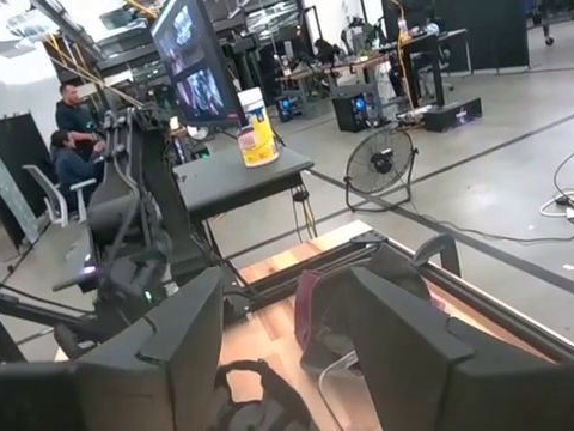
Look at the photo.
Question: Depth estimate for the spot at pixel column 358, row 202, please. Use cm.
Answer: That's 333.9 centimeters.

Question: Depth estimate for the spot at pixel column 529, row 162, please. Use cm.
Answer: That's 314.8 centimeters.

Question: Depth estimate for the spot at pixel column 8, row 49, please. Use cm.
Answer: That's 447.4 centimeters.

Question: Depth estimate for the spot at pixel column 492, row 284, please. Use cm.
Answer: That's 200.1 centimeters.

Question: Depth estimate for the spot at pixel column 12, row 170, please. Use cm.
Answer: That's 470.6 centimeters.

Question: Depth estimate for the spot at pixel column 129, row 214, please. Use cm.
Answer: That's 42.8 centimeters.

